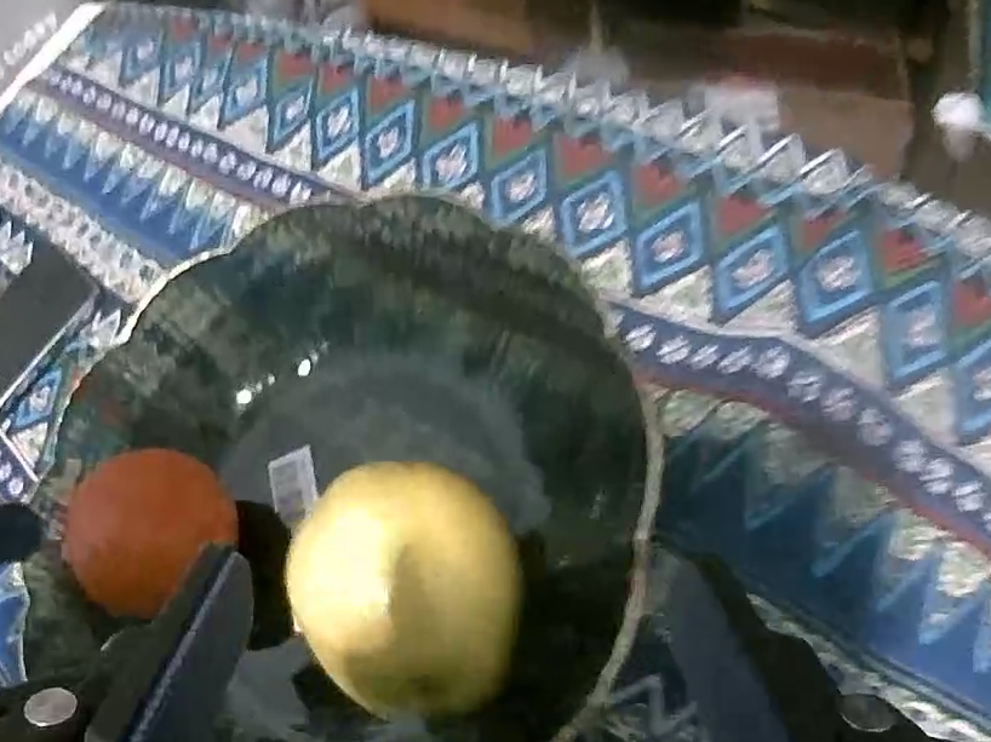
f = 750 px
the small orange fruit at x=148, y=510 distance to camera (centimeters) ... 25
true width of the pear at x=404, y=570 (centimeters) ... 7
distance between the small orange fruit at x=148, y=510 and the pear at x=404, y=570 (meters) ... 0.11
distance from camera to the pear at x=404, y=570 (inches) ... 8
